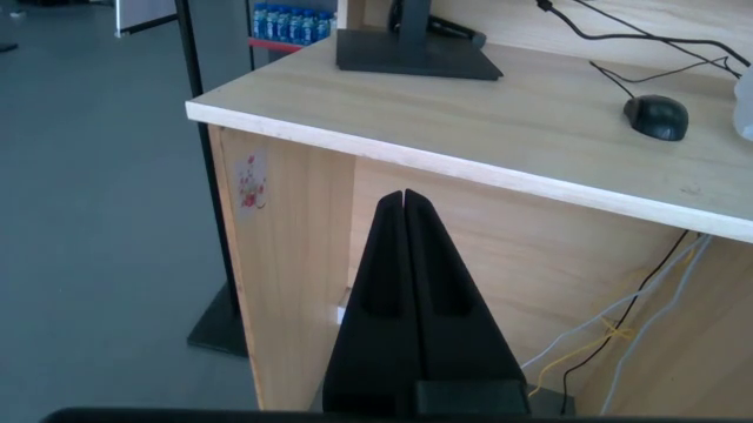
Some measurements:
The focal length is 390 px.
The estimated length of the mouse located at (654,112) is 0.070 m.
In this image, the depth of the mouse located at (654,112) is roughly 0.400 m.
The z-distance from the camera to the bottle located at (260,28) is 1.384 m.
